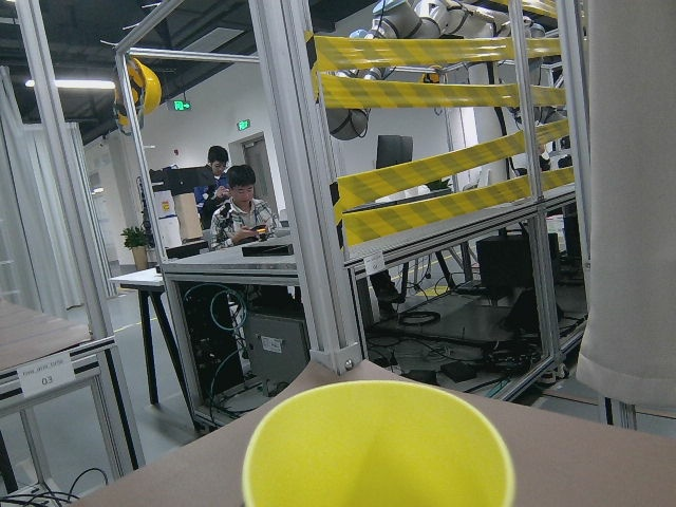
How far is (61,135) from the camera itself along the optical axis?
0.86m

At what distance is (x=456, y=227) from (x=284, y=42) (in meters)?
1.35

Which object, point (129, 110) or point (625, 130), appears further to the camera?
point (129, 110)

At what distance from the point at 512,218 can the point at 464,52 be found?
65.9 cm

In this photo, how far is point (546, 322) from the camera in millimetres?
2202

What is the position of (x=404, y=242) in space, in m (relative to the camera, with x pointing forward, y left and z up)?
(1.498, -0.202, 0.040)

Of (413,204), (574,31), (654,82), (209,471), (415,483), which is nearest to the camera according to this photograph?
(415,483)

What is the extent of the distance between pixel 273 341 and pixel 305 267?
1.81 m

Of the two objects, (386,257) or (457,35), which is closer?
(386,257)

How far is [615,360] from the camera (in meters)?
0.82

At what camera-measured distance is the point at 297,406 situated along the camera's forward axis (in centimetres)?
19.1

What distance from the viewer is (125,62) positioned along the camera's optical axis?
2.05 metres

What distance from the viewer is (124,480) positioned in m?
0.34

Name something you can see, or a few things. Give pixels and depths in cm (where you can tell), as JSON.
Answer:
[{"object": "yellow cup", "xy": [379, 443]}, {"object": "white tag", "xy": [47, 373], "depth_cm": 83.0}]

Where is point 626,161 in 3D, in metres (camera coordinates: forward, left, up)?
(0.772, -0.456, 0.149)

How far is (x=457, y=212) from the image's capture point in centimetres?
176.1

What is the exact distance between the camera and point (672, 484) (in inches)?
9.50

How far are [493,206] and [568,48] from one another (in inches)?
47.97
